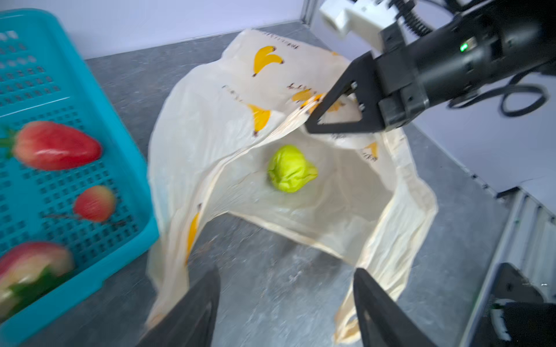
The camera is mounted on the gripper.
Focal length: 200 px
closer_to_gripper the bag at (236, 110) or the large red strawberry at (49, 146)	the bag
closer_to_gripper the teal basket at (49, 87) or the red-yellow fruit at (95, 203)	the red-yellow fruit
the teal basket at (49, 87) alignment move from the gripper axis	35 centimeters to the left, 6 centimeters up
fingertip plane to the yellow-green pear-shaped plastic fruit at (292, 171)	19 centimeters
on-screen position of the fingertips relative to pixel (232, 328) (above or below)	above
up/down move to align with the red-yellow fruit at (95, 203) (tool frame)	4 centimeters down
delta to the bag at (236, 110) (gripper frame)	5 centimeters to the left, 5 centimeters up, 16 centimeters forward
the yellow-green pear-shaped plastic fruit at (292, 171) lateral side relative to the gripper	right
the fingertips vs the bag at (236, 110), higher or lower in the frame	lower
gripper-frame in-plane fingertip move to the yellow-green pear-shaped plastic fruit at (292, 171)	2 centimeters to the right, 4 centimeters down
